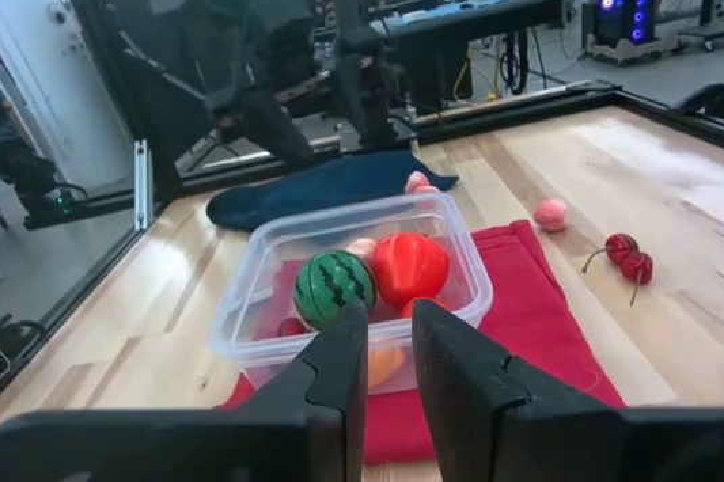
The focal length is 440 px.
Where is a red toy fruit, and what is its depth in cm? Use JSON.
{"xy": [408, 258], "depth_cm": 32.5}
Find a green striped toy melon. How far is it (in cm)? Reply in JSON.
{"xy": [336, 284], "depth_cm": 30.8}
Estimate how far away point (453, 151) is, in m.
0.641
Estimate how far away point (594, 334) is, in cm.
29.1
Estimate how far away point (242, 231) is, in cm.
56.4
